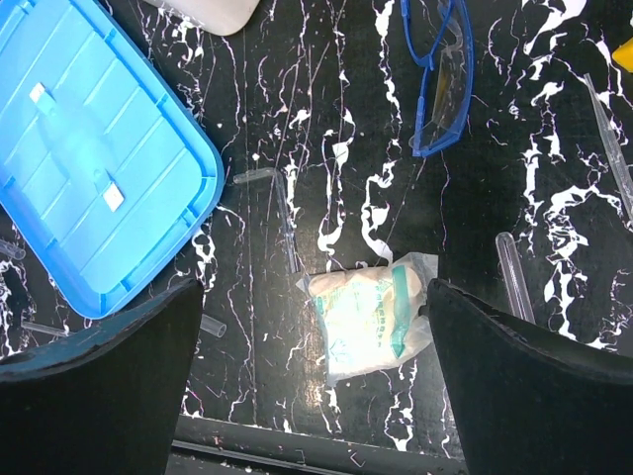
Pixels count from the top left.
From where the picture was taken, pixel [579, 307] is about 10.9 in away.
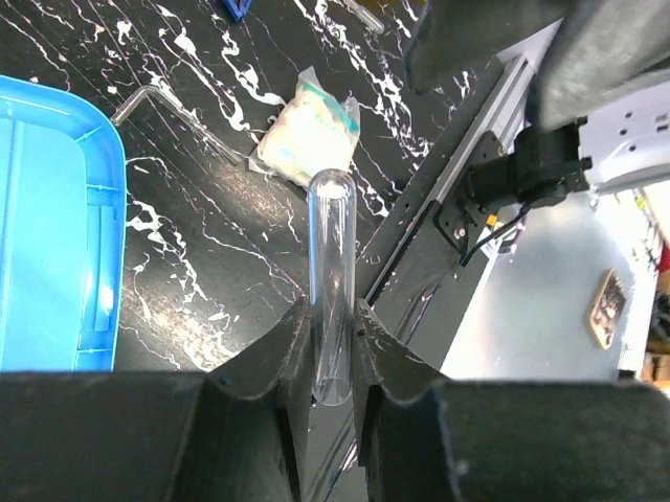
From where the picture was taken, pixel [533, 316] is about 23.2 in away.
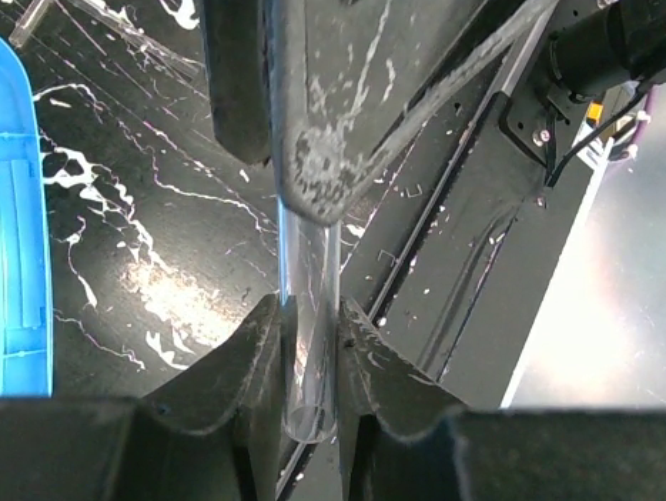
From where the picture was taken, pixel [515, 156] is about 18.1 in away.
